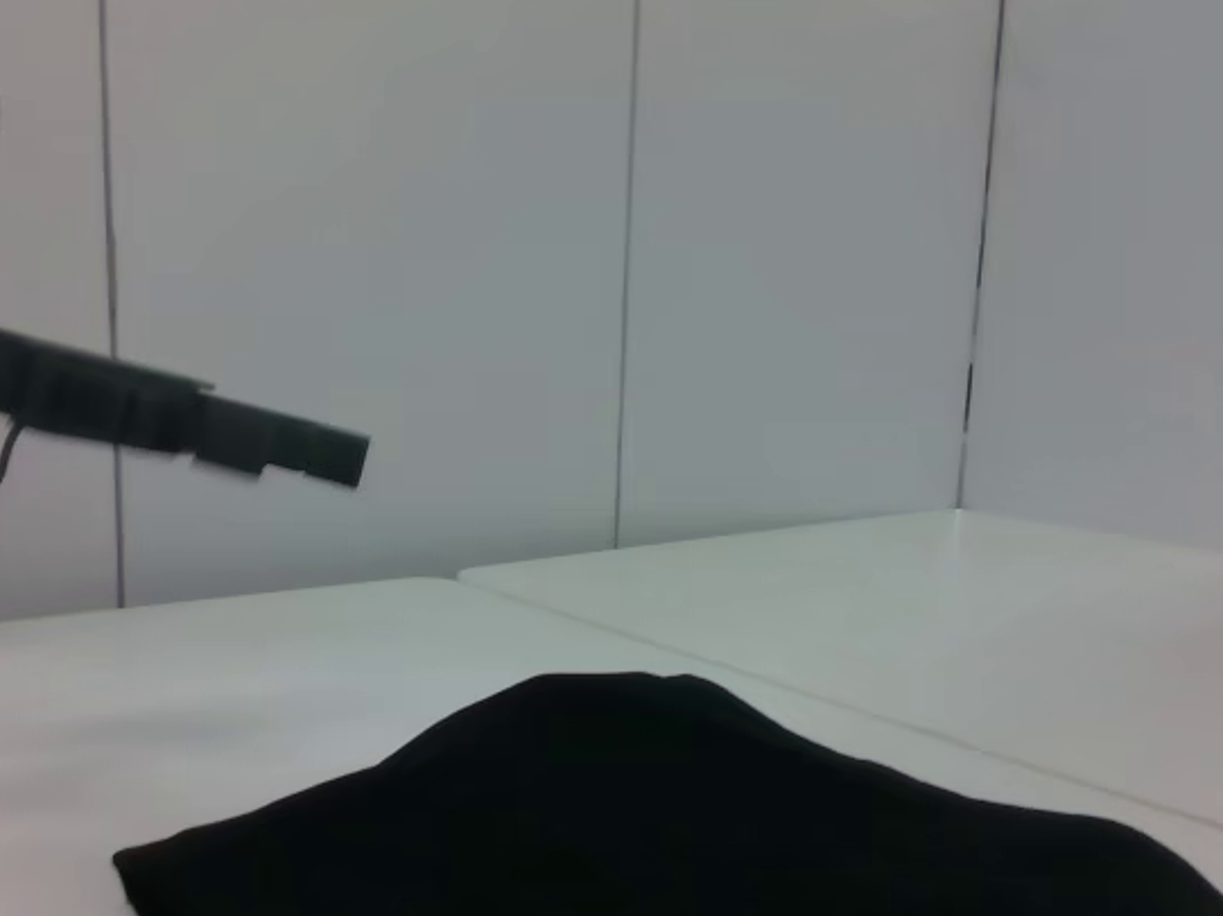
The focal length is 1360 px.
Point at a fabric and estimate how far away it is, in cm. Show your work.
Location: (609, 858)
Opposite edges: (116, 858), (1176, 858)
Size in pixels = 1176 - 116 = 1060 px
Physical size ~ 35.5 cm
Depth = focal length * physical size / size in pixels = 1360 * 35.5 / 1060 = 45.5 cm
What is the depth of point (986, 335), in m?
1.271
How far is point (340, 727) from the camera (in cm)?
62.2
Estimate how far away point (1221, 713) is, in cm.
68.0
